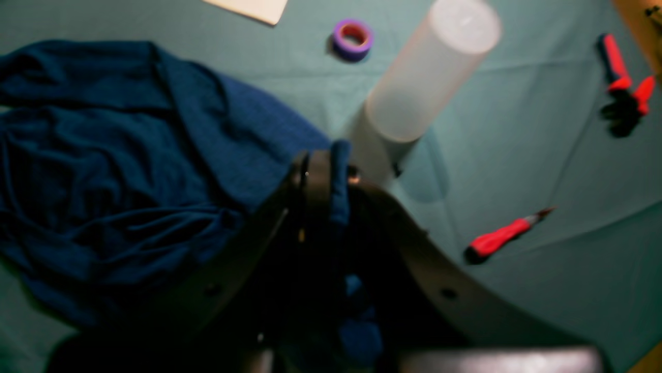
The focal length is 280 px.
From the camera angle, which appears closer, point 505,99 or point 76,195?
point 76,195

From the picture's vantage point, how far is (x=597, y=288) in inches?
12.67

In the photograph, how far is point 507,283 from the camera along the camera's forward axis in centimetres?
30.1

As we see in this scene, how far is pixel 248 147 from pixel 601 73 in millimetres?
556

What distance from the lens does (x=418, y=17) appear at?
0.40 m

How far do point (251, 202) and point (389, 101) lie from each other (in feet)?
0.57

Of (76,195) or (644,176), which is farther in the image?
(644,176)

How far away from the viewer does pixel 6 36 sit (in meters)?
0.28

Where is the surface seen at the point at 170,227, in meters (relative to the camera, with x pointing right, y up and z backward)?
(-0.142, -0.035, -0.248)

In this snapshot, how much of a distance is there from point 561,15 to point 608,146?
0.24 metres

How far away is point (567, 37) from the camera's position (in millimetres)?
456

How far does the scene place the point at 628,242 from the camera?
0.35 metres

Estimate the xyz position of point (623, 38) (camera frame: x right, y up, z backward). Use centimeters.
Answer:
(51.4, 26.3, -48.9)

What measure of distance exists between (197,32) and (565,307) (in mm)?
511

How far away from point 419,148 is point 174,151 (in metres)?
0.26

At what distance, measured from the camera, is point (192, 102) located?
0.27m

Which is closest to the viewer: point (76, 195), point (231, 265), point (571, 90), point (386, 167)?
point (231, 265)

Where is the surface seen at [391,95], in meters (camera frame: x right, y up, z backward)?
(0.061, 0.095, -0.292)

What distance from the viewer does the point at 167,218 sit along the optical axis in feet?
0.82

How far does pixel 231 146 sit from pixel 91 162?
12.0 cm

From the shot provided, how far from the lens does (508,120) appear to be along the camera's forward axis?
0.38m

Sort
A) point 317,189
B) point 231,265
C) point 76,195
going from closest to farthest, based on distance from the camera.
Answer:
point 231,265 < point 317,189 < point 76,195

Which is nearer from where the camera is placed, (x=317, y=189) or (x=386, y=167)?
(x=317, y=189)
